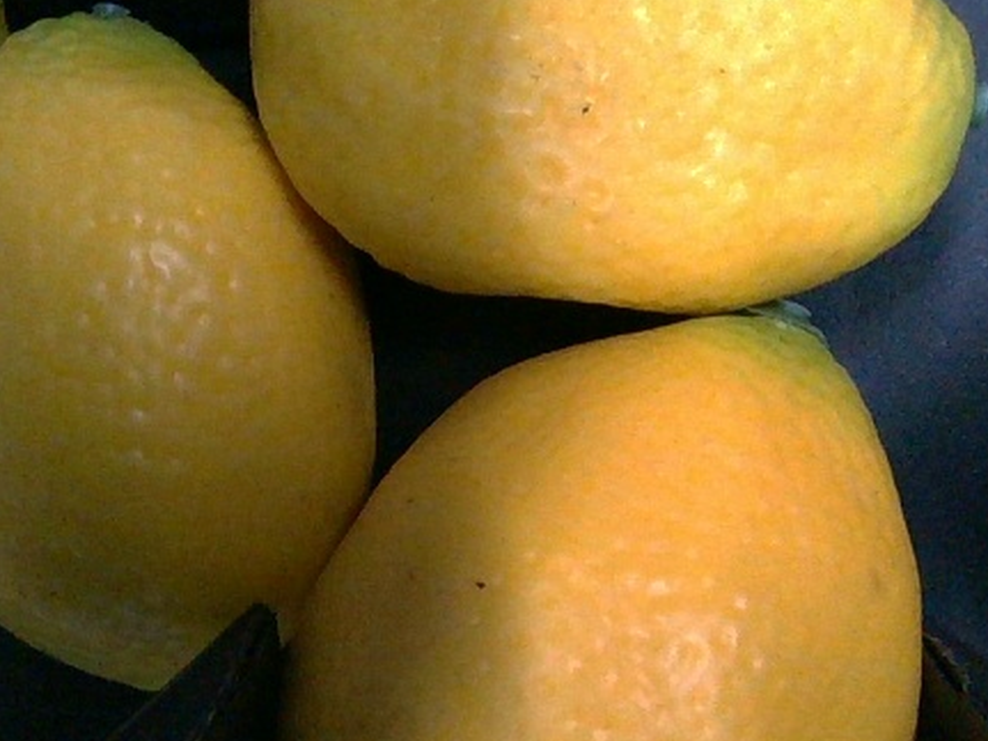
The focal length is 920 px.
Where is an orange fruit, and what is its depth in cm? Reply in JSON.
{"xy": [597, 723], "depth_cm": 7.0}
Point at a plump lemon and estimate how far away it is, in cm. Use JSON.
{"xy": [679, 95], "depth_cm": 8.0}
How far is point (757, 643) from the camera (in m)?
0.07
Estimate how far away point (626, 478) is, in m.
0.08
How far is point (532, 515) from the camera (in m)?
0.08
